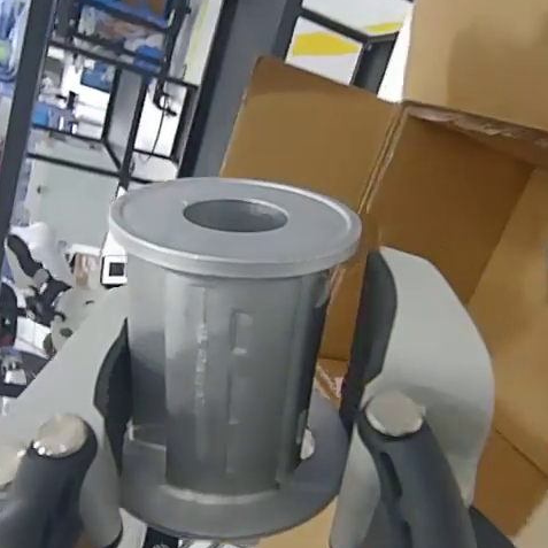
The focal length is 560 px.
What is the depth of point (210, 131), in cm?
109.0
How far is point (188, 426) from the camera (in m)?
0.111
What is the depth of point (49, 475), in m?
0.083
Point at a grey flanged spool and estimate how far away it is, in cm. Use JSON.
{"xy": [231, 267], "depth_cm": 9.6}
